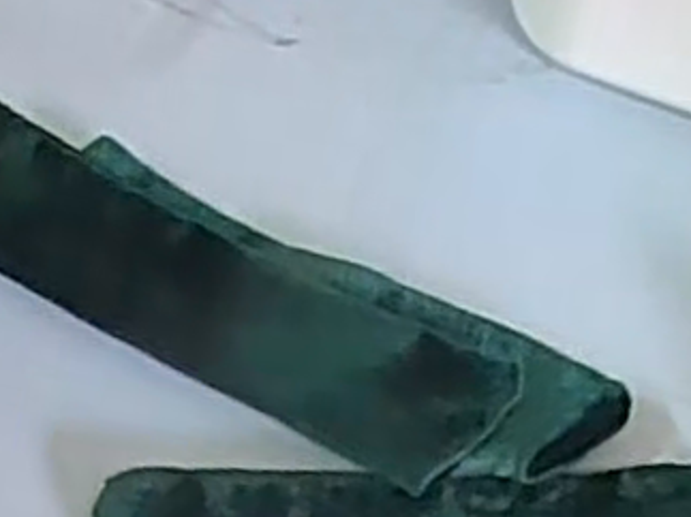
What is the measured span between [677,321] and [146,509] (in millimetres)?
166

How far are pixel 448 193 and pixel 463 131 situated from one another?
0.03 m

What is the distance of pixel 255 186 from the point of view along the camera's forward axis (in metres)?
0.45

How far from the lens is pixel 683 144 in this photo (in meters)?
0.47

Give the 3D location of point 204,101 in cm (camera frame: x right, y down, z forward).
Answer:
(-4.5, -5.0, 46.3)

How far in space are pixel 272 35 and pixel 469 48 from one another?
6.6 centimetres

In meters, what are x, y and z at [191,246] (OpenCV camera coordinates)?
(-0.043, -0.003, 0.411)

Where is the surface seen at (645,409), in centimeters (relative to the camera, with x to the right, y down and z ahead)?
(8.5, 4.2, 42.0)

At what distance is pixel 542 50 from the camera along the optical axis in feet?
1.58

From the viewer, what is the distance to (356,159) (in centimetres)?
45.8

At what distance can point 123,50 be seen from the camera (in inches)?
18.50

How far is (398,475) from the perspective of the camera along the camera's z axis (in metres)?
0.39

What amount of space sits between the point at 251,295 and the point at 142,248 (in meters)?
0.04

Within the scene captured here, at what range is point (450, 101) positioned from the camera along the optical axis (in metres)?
0.47

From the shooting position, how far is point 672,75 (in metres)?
0.47

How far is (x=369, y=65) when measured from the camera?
48.1 centimetres
